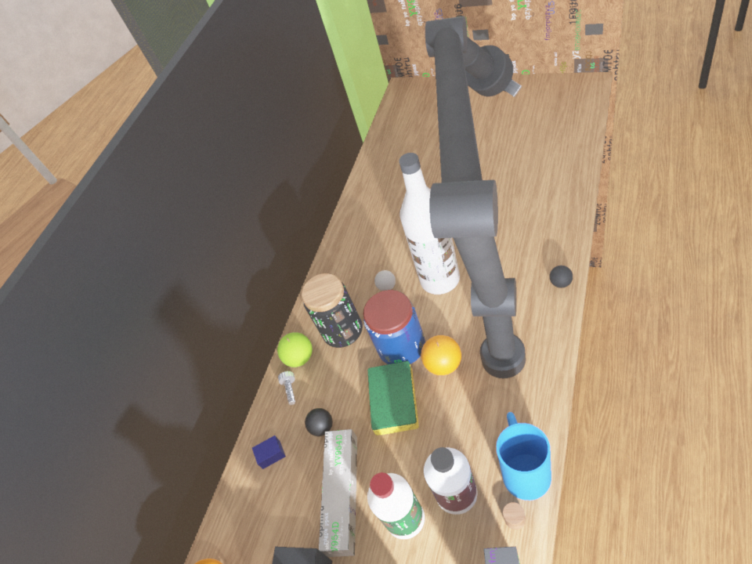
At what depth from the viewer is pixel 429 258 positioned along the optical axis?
3.439 feet

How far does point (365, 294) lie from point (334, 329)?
0.14 m

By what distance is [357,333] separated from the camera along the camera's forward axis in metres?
1.10

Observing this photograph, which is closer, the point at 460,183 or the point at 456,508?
the point at 460,183

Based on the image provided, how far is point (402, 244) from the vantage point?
4.024ft

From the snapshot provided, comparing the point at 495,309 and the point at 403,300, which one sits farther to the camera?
the point at 403,300

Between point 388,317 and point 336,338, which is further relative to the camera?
point 336,338

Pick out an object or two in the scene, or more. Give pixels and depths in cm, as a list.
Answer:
- sponge [392,398]: 99.7 cm
- ball [385,280]: 113.6 cm

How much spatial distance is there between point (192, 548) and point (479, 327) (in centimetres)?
58.9

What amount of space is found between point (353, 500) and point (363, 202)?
2.107ft

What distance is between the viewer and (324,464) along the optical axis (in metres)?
0.95

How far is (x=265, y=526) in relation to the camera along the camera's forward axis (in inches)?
37.38

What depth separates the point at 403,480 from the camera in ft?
2.72

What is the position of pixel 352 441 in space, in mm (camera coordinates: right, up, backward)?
(-38, -252, -965)

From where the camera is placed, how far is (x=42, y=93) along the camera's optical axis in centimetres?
331.3

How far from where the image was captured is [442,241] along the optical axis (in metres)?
1.03

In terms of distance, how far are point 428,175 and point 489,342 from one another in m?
0.50

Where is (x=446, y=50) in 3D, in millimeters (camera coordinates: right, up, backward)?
(102, 334, -883)
